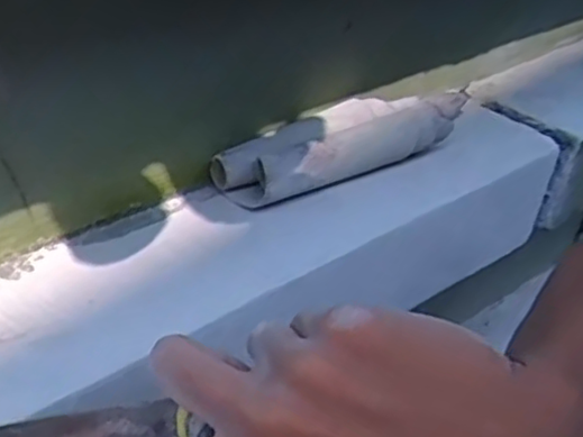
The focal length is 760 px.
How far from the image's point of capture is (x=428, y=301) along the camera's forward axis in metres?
0.465

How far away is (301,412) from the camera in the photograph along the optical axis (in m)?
0.239

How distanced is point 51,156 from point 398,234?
0.182 m

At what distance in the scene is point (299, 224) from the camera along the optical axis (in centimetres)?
38.4

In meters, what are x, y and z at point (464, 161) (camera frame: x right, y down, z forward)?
(0.101, -0.033, 0.448)

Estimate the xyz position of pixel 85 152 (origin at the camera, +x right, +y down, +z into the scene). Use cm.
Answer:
(-9.6, -3.1, 35.1)

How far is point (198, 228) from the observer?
0.383 metres

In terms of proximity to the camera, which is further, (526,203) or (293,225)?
(526,203)

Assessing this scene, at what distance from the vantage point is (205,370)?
10.05 inches

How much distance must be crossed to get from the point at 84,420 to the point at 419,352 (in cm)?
12.2

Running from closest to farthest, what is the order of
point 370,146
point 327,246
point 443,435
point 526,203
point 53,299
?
point 443,435, point 53,299, point 327,246, point 370,146, point 526,203

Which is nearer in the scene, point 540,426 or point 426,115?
point 540,426

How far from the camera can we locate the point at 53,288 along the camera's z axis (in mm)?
340

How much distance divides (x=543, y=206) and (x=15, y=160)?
0.342 meters

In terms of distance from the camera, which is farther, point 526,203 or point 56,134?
point 526,203

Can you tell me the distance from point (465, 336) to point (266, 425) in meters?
0.075

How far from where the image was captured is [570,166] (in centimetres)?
49.0

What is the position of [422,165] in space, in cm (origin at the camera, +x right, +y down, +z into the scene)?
(7.5, -3.0, 44.0)

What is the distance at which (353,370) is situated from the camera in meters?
0.244

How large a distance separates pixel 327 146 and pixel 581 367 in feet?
0.567

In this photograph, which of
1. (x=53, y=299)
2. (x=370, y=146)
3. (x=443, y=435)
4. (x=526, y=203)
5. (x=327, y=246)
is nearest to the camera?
(x=443, y=435)

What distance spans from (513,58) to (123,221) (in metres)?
0.307

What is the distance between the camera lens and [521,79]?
1.730ft
